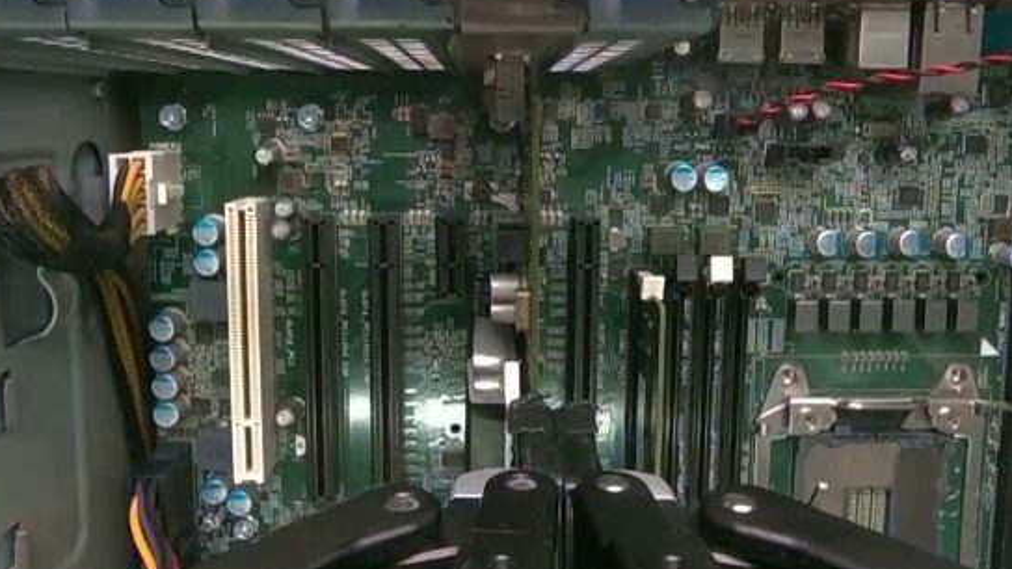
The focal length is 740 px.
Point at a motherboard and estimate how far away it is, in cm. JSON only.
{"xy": [746, 263], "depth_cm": 21.7}
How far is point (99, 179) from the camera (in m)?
0.212
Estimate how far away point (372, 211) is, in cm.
22.7
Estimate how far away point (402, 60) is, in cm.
17.9
